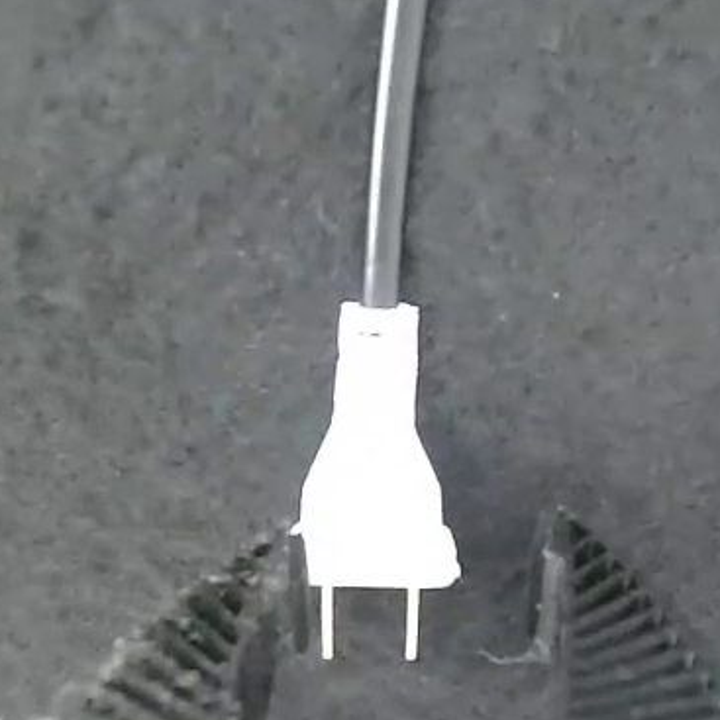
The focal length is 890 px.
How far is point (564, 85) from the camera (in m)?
0.109
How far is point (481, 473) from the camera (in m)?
0.132
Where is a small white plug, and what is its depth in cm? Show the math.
Location: (369, 526)
Endpoints: (303, 493), (434, 472)
Apparent span = sqrt((434 - 303)**2 + (493 - 472)**2) = 133 px
True span ~ 1.9 cm
Depth = focal length * true span / apparent span = 890 * 1.9 / 133 = 12.7 cm
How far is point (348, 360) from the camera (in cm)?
12.2
